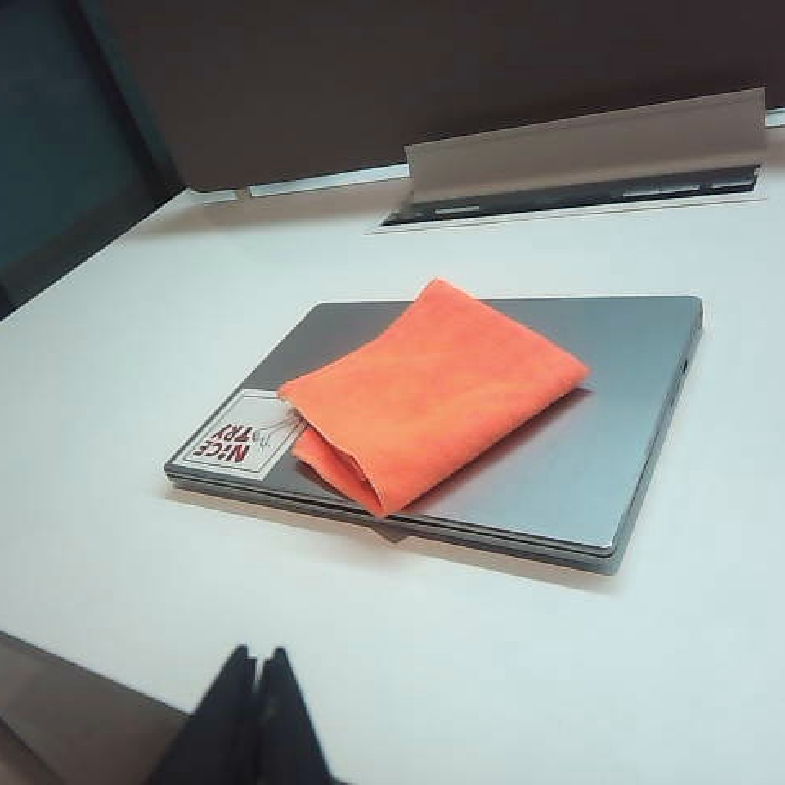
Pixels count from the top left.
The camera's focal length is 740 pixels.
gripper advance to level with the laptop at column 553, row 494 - 248 mm
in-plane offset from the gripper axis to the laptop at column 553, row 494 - right: 121 mm, down: 172 mm
